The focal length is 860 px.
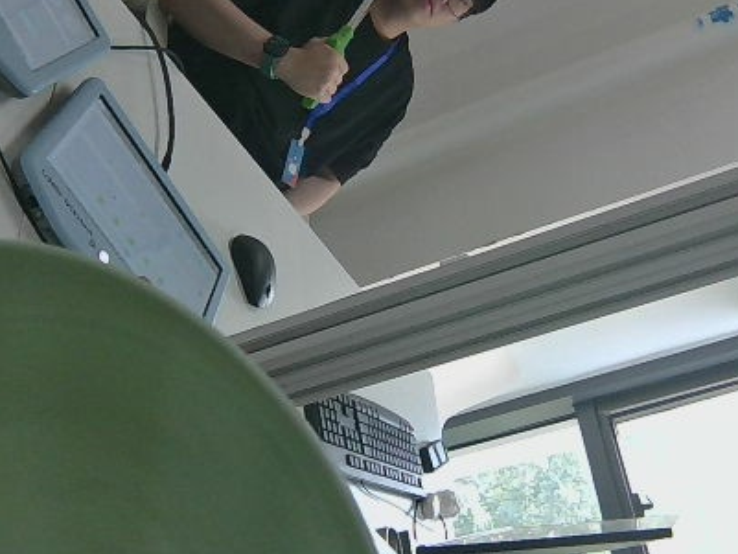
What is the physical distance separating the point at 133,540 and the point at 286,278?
3.836 feet

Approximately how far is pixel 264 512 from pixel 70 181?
72.8 cm

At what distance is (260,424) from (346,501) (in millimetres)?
27

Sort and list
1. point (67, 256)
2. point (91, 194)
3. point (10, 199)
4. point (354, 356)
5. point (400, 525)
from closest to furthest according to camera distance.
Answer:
point (67, 256)
point (354, 356)
point (10, 199)
point (91, 194)
point (400, 525)

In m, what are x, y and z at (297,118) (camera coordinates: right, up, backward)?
(-0.137, 0.303, -1.637)

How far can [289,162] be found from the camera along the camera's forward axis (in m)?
1.661

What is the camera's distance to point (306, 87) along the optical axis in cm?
132.8

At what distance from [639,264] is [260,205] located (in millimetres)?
954

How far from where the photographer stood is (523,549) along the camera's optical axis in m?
1.105

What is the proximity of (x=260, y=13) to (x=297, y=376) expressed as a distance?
118.1 cm

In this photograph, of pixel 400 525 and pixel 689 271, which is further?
pixel 400 525

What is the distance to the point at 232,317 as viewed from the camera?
1143 millimetres

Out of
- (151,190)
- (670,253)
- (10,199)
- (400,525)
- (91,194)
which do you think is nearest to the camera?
(670,253)

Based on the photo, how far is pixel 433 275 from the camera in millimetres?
505

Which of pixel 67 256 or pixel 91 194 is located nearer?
pixel 67 256

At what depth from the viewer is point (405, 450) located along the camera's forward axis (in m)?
1.578

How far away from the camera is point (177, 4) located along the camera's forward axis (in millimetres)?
1474

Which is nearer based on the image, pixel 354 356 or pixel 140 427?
pixel 140 427

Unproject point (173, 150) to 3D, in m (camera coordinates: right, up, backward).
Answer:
(-0.263, 0.171, -1.148)

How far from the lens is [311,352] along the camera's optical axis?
52.2 cm

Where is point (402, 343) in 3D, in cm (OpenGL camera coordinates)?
(2.0, -4.0, -51.7)

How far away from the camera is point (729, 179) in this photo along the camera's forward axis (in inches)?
17.97

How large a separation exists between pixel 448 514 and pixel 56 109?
1.110m
